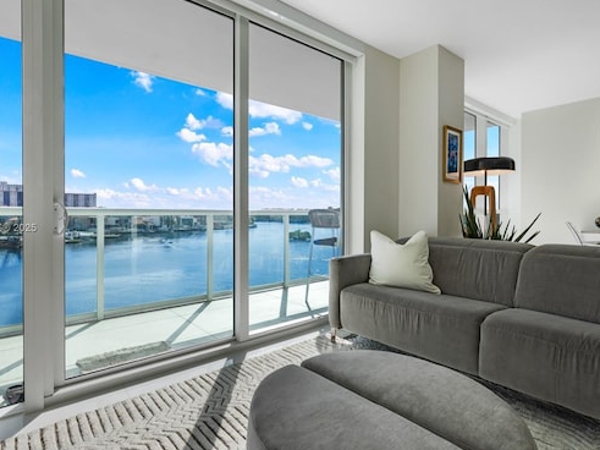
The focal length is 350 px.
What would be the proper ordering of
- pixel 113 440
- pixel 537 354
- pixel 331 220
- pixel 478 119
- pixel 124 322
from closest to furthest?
pixel 113 440 → pixel 537 354 → pixel 124 322 → pixel 331 220 → pixel 478 119

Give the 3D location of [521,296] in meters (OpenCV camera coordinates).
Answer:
(1.34, 0.44, 2.28)

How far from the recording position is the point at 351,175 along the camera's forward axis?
3496mm

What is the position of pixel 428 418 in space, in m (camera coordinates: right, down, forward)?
(0.38, 0.57, 1.08)

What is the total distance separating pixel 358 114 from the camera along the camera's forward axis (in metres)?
3.44

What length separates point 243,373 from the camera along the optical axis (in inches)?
85.3

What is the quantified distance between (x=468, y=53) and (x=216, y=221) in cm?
302

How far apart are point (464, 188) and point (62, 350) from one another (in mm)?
3577

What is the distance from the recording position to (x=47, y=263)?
1701 mm

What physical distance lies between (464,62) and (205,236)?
10.8ft

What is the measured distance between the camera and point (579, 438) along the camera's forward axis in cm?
163

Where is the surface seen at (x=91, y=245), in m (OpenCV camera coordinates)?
(-1.35, 0.13, 2.17)

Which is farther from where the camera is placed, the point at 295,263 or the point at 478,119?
the point at 478,119

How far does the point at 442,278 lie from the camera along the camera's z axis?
2.69 meters

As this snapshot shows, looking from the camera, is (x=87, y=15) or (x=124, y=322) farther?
(x=124, y=322)

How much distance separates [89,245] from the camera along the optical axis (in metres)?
2.15

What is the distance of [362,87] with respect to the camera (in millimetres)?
3415

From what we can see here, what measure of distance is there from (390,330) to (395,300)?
199 millimetres

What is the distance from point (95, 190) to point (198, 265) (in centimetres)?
100

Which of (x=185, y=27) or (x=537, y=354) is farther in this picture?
(x=185, y=27)

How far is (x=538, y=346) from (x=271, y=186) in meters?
1.99

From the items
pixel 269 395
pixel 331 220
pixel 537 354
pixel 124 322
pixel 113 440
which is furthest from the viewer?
pixel 331 220

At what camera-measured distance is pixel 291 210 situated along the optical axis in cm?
316
